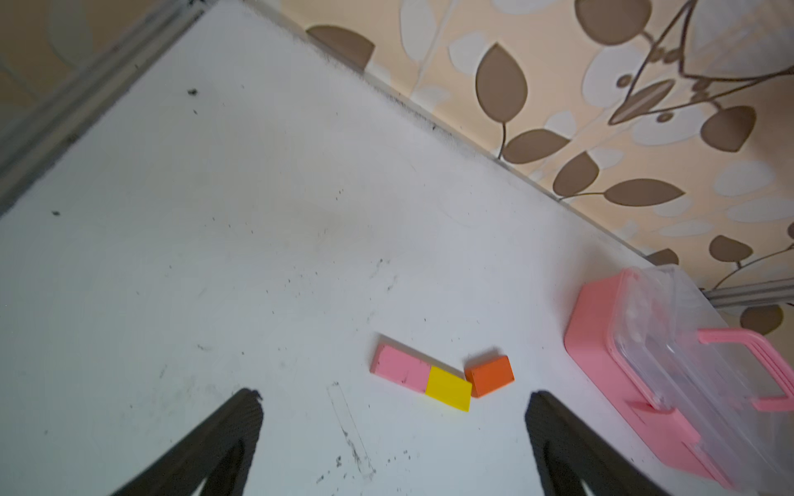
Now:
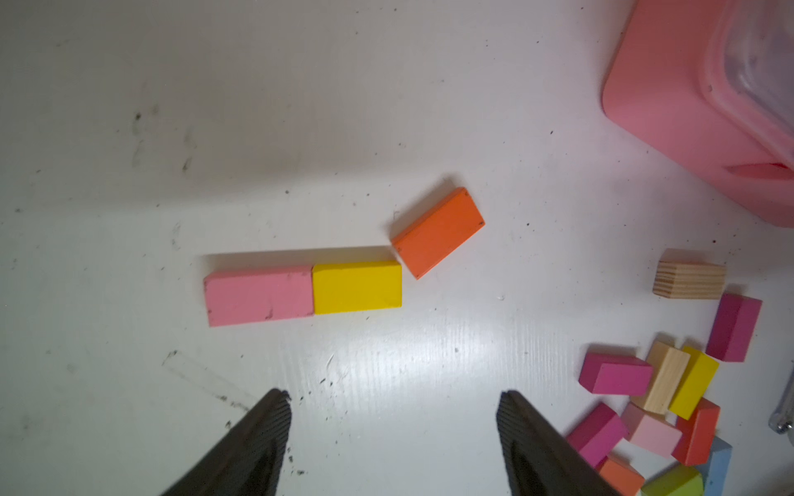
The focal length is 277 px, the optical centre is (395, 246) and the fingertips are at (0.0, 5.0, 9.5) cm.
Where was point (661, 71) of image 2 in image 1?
[590, 337]
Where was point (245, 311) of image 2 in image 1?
[393, 372]
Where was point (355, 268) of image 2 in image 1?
[451, 374]
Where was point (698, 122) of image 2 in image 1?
[609, 369]
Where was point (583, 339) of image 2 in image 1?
out of view
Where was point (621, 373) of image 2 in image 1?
out of view
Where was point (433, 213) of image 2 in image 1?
[491, 362]
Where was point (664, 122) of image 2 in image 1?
[594, 363]
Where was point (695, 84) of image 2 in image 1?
[605, 346]
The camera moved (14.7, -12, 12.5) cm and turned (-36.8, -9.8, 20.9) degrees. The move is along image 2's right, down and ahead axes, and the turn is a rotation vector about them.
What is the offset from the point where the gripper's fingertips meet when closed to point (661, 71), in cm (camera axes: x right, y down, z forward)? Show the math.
Same point in image 1: (590, 337)
Lens distortion: small, but non-square pixels can throw off triangulation
Depth ≈ 16.6 cm
Right of the camera ≈ 16.0 cm
Down from the camera ≈ -9.8 cm
From the fingertips = (right, down, depth) - fingertips = (16.0, -9.8, 16.6) - (0.0, 5.0, 9.5) = (16.0, -14.8, 7.1) cm
Would closing now pinch that exact spot? no
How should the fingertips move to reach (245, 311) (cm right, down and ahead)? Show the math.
Same point in image 1: (393, 372)
Lens distortion: small
Without the rotation = (393, 372) rotated by (36.8, 9.8, -20.9) degrees = (451, 173)
Disparity in x = 451 - 245 = 206 px
Pixels from centre = 451 - 395 = 56 px
Depth = (focal length * move right - pixels from centre * move ahead) / disparity = (277 * 14.7 - 56 * 12.5) / 206 = (4071.9 - 700) / 206 = 3371.9 / 206 = 16.4 cm
Right of the camera ≈ -8.9 cm
Down from the camera ≈ 3.6 cm
From the fingertips = (right, down, depth) - fingertips = (-8.9, 3.6, 16.4) - (0.0, 5.0, 9.5) = (-8.9, -1.4, 6.9) cm
Would closing now pinch that exact spot? no
